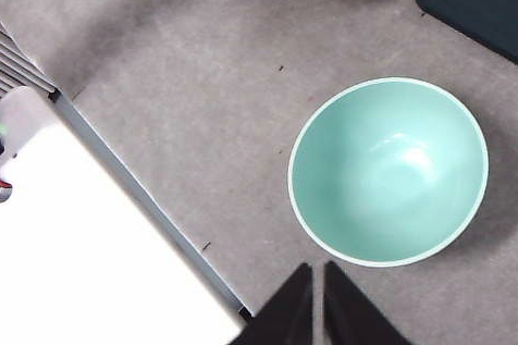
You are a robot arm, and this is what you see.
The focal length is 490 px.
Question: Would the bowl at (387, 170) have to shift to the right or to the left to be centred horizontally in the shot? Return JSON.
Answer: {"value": "left"}

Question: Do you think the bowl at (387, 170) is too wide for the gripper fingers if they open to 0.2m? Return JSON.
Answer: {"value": false}

